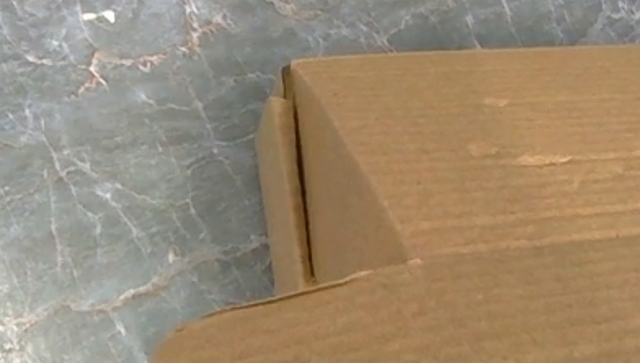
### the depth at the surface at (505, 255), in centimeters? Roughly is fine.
11 centimeters

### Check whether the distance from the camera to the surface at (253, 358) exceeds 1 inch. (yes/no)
yes

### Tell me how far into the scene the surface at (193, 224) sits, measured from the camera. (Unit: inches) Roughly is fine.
9 inches

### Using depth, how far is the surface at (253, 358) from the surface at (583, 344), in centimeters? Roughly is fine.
4 centimeters

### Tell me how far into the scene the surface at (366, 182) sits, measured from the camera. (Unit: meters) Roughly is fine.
0.13 meters

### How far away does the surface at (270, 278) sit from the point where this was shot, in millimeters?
225 millimeters

